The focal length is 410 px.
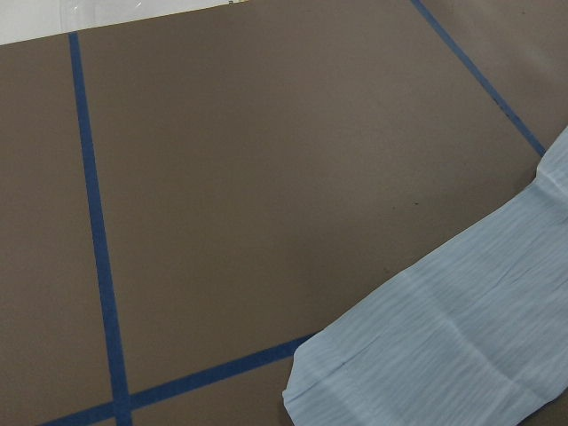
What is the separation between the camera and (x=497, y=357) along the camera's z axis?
290 millimetres

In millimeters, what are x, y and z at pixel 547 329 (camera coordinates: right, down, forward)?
(193, 84, 302)

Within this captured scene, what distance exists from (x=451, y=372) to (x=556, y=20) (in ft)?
1.511

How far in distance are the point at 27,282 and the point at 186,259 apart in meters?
0.117

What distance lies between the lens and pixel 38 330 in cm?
28.8

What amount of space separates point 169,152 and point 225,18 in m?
0.201

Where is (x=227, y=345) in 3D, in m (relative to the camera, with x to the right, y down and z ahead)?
(-0.040, 0.091, 0.288)

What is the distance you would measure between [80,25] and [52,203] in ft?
1.333

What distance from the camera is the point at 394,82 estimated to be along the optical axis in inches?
16.98

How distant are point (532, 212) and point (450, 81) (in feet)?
0.544

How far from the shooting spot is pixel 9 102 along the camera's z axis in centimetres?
39.6

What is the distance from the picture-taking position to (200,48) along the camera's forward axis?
447mm

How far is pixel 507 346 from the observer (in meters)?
0.294

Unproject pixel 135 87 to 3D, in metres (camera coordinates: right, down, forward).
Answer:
(-0.149, -0.128, 0.413)

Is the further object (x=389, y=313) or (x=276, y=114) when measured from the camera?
(x=276, y=114)

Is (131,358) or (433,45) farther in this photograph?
(433,45)

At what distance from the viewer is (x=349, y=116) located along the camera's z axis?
0.404 meters

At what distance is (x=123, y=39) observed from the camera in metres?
0.450

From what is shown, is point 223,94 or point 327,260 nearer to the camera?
point 327,260

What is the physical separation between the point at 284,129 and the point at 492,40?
27.9cm

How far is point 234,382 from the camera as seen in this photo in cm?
27.5

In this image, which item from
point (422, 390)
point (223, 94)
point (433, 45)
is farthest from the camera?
point (433, 45)

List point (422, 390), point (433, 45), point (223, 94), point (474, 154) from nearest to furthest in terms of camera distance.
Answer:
point (422, 390), point (474, 154), point (223, 94), point (433, 45)
